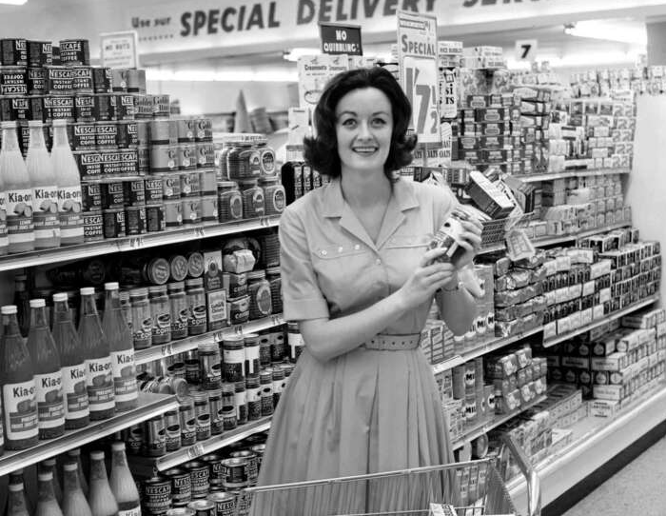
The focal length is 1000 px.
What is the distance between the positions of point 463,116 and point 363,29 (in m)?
9.37

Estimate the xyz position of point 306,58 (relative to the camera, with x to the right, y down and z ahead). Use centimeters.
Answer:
(-12, -88, 438)

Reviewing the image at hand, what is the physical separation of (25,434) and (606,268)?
4.09m

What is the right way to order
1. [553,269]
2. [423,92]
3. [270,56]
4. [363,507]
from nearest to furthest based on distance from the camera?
[363,507], [423,92], [553,269], [270,56]

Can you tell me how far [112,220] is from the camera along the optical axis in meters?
3.13

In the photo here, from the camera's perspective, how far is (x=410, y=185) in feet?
9.19

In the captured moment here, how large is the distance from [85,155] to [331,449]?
1.20m

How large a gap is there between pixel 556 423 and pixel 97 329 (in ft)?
11.4

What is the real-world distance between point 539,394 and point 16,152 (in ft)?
11.6

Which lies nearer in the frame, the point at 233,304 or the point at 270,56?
the point at 233,304

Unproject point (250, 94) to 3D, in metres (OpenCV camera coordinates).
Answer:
(-2.05, -4.07, 24.76)

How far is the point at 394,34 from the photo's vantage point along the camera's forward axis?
13.9 meters

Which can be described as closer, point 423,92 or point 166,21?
point 423,92

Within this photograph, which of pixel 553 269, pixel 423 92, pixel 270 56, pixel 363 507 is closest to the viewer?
pixel 363 507

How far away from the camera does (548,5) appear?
42.9 ft

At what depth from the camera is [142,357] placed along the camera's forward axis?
3.29 m

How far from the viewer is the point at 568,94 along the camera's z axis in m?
6.85

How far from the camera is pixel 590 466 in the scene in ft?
18.3

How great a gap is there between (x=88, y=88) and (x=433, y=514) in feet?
5.92

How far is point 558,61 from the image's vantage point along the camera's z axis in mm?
24953

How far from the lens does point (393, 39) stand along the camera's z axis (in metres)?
14.4

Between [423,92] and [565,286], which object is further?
[565,286]

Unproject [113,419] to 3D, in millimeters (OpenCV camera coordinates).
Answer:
(-636, 467, 2898)
